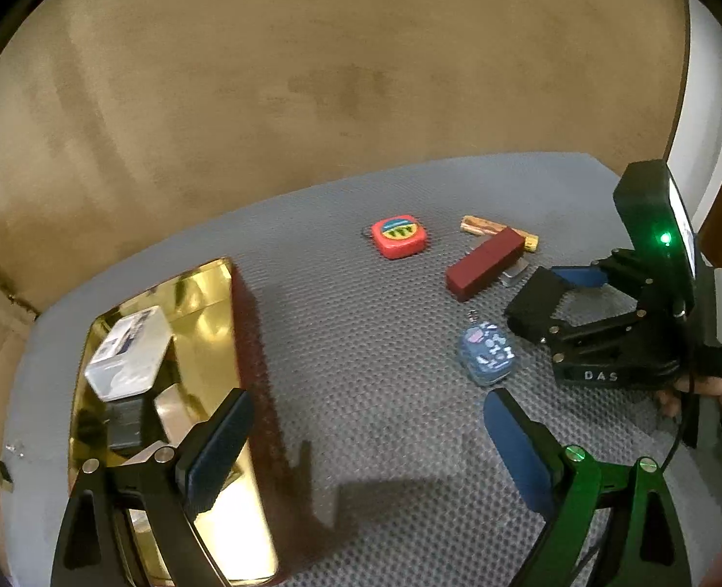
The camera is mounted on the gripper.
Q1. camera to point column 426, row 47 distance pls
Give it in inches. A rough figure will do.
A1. 10

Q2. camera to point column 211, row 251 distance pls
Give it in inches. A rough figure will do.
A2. 12

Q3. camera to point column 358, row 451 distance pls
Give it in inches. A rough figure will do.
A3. 6

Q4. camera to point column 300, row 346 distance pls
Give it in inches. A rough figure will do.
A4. 9

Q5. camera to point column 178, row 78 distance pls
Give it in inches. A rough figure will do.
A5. 9

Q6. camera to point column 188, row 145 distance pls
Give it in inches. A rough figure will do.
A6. 11

